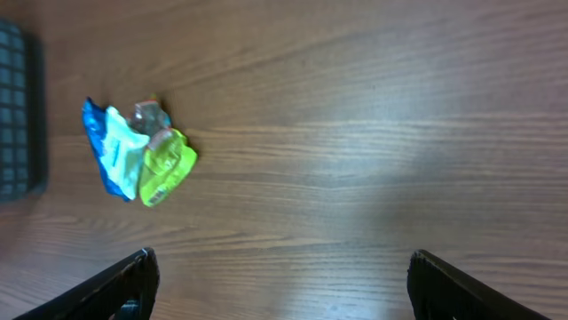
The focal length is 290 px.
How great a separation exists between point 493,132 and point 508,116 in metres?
0.02

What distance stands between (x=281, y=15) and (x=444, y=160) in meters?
0.30

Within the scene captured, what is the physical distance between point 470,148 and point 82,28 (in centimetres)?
70.4

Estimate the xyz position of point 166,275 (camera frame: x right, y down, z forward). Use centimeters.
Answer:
(-20.1, 20.3, 49.9)

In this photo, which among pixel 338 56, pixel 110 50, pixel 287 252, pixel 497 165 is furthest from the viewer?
pixel 110 50

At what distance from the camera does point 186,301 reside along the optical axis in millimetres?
485

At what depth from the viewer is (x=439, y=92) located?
13.92 inches

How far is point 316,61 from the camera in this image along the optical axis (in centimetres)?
40.6

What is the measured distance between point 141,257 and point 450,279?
3.37 inches

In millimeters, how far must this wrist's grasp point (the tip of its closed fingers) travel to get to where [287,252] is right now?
344

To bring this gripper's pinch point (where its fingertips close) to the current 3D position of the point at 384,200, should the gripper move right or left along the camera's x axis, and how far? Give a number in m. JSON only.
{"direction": "right", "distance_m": 0.135}

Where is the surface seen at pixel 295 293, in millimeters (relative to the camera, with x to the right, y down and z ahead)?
(21, 197, 419)

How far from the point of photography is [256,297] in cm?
44.0

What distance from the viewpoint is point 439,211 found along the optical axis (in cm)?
35.4

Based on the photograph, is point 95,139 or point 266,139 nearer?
point 266,139

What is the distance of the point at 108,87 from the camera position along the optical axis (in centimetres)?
54.2

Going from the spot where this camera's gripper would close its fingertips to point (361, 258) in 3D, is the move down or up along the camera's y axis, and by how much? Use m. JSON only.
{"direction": "down", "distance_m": 0.099}

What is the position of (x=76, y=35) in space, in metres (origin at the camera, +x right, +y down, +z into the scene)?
(-0.410, -0.247, 0.571)

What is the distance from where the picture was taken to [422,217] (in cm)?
36.1

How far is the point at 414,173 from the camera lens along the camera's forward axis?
0.36 m

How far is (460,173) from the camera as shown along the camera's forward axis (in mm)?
347

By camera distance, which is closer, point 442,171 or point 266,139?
point 442,171

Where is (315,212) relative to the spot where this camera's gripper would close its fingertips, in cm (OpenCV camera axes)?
(4.8, 4.2, 31.3)

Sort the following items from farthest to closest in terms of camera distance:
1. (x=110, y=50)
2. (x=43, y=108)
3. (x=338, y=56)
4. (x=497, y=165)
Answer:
1. (x=43, y=108)
2. (x=110, y=50)
3. (x=338, y=56)
4. (x=497, y=165)

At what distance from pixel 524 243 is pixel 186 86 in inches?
20.11

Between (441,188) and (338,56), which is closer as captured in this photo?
(441,188)

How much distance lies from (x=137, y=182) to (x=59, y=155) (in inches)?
10.30
